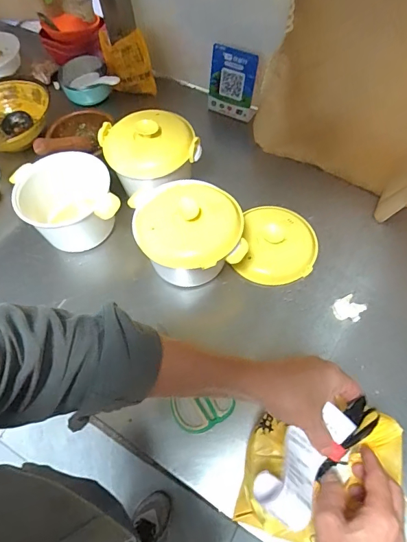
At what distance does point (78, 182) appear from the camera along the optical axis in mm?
702

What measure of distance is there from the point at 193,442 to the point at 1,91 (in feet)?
2.97

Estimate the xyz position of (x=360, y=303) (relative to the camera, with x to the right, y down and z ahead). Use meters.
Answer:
(0.275, 0.056, 0.693)

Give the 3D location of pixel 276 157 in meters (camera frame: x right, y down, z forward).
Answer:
(0.167, -0.259, 0.886)

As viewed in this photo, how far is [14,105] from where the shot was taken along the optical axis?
3.137 feet

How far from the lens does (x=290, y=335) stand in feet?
2.25

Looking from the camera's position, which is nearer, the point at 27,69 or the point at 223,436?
the point at 223,436

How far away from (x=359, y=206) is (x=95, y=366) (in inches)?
26.83

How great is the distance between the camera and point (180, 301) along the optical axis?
74.5 centimetres

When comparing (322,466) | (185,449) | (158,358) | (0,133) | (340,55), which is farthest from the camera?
(0,133)

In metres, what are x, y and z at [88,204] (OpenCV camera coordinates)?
(-0.203, -0.118, 0.680)

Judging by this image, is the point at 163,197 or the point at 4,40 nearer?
the point at 163,197

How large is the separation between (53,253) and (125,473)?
0.81 meters

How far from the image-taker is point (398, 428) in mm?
487

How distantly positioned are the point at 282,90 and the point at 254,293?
39.5cm

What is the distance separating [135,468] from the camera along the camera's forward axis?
1.26 metres

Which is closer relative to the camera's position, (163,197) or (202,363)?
(202,363)

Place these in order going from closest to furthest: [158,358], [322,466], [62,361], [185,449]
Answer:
[62,361]
[158,358]
[322,466]
[185,449]

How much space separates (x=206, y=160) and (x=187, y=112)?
132 millimetres

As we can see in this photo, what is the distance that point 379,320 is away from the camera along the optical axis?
0.70m

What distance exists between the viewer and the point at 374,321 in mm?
692

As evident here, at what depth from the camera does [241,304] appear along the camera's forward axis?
0.71 m

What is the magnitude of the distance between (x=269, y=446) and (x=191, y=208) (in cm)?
35.3
